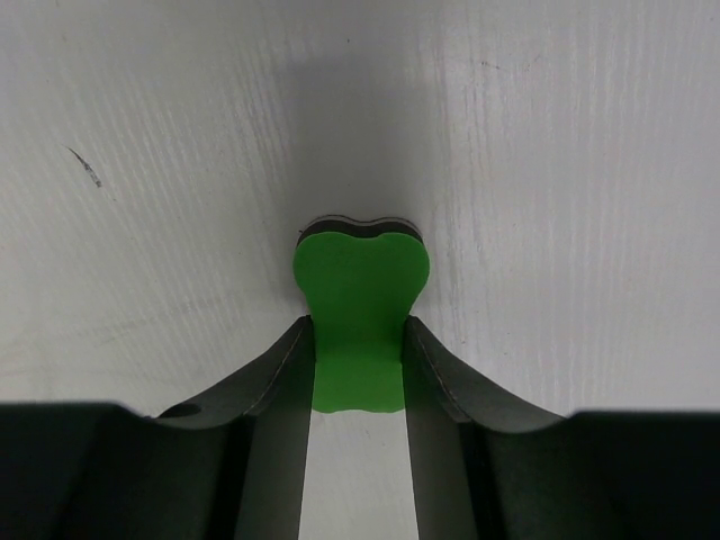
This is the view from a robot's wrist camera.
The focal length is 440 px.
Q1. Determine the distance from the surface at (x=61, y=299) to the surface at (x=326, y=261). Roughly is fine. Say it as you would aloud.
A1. Ten centimetres.

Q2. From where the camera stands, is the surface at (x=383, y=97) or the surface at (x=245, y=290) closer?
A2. The surface at (x=383, y=97).

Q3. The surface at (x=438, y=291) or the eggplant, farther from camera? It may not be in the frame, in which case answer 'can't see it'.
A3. can't see it

